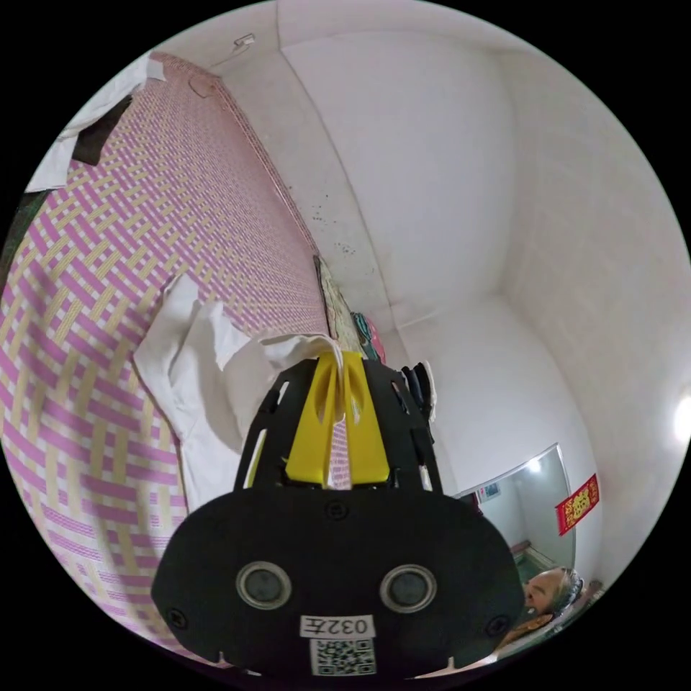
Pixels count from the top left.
How much distance separates the camera from the point at [376, 321], in meters? Reply in plain English. Answer: Looking through the camera, the point at [376, 321] is about 2.97 m away.
I'd like the distance from the camera to the point at [377, 260]. In meters, please. Reply in plain English. Answer: From the look of it, the point at [377, 260] is 2.15 m from the camera.
Which object, the point at [481, 301] or the point at [334, 317], has more distance to the camera? Reply in plain English. Answer: Out of the point at [481, 301] and the point at [334, 317], the one further from the camera is the point at [481, 301].
